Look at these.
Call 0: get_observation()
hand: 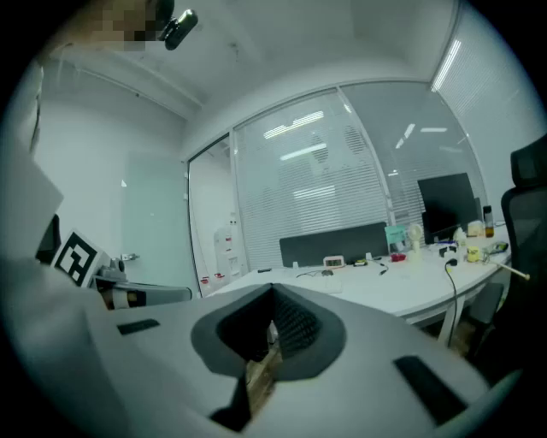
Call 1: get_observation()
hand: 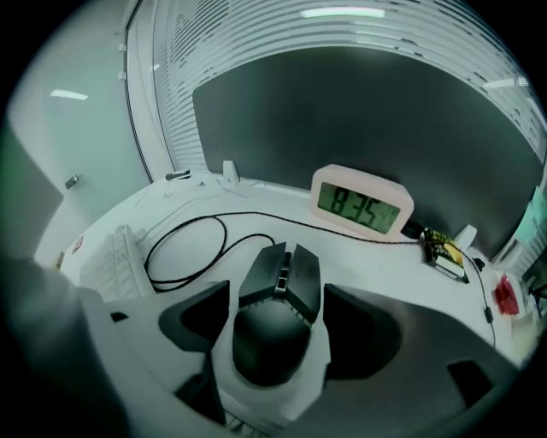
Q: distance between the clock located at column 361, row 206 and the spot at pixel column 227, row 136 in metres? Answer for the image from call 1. Just about 0.29 metres.
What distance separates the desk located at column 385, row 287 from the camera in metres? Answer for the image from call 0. Maybe 0.41 metres.
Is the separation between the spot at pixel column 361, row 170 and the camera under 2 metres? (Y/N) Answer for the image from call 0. Y
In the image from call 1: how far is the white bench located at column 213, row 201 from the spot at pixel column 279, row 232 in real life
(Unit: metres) roughly 0.16 metres
